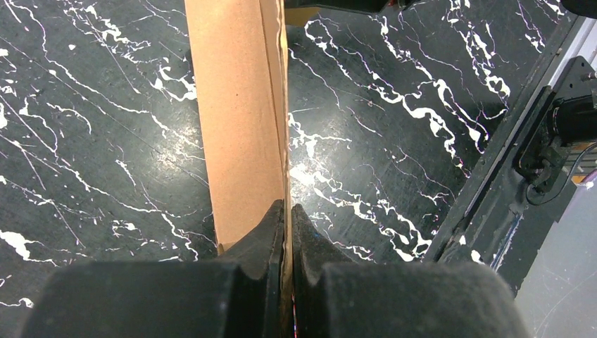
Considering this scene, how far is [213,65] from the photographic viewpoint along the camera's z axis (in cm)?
20.4

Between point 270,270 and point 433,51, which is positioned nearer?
point 270,270

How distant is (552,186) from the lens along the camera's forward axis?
0.416 m

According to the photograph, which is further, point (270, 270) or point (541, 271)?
point (541, 271)

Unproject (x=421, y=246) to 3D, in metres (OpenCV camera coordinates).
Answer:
(0.152, 0.088, 0.358)

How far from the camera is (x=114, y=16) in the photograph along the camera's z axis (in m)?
0.267

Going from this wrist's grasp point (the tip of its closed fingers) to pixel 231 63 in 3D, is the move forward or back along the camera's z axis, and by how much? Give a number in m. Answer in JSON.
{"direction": "forward", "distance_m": 0.052}

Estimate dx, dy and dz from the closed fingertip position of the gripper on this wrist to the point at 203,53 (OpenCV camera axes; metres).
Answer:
(-0.058, -0.097, 0.055)

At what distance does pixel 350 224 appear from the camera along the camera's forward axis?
33.2cm

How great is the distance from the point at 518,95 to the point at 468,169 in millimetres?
132

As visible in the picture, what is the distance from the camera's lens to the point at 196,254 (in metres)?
0.286

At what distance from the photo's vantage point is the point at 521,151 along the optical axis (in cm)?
40.2

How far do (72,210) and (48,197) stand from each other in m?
0.021

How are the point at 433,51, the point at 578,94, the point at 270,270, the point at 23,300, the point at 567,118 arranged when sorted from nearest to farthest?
the point at 270,270 < the point at 23,300 < the point at 433,51 < the point at 567,118 < the point at 578,94

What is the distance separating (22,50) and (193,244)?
216mm

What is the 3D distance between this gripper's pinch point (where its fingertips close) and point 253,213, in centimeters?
6.0

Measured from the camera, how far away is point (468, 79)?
380 millimetres

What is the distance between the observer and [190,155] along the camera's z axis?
285 mm

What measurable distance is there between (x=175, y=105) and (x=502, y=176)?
1.340 ft

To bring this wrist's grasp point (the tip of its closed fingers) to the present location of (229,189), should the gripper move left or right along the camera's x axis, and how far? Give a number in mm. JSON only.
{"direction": "left", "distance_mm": 40}

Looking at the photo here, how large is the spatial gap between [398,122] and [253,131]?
0.694ft

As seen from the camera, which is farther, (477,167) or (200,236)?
(477,167)

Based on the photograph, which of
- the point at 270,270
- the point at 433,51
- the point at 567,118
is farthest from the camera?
the point at 567,118

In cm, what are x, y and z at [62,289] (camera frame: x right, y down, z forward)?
(-2.4, 1.2, 3.2)

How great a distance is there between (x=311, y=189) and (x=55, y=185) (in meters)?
0.229

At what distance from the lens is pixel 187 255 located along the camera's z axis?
0.284 metres

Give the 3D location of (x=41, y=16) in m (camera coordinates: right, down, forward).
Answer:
(-0.210, -0.130, 0.251)
